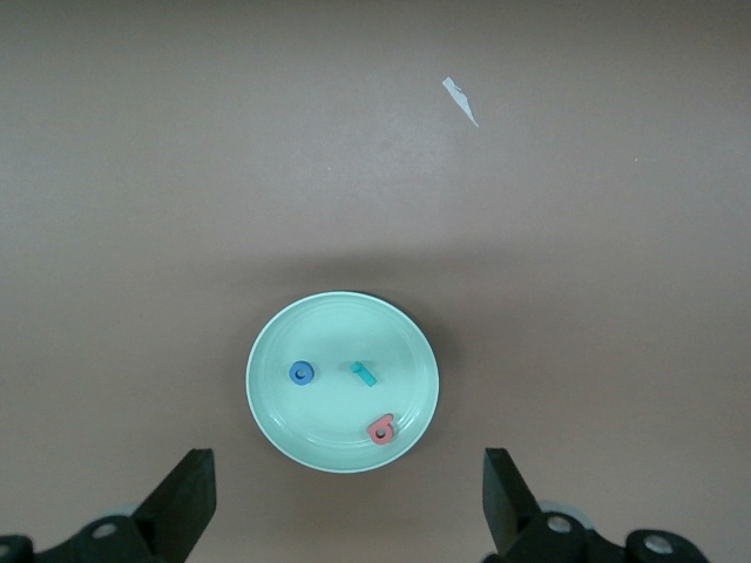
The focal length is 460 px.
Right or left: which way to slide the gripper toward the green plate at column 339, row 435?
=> left
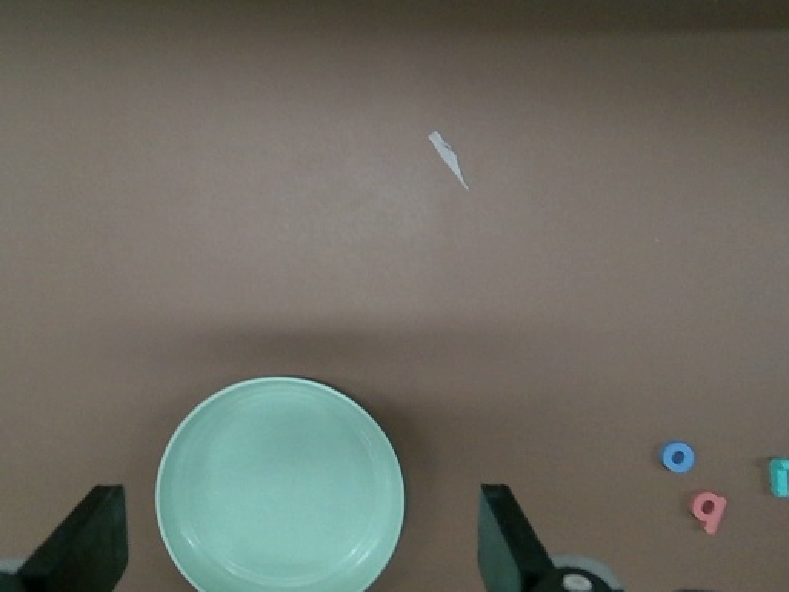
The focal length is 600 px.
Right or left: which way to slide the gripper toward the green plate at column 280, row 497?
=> left
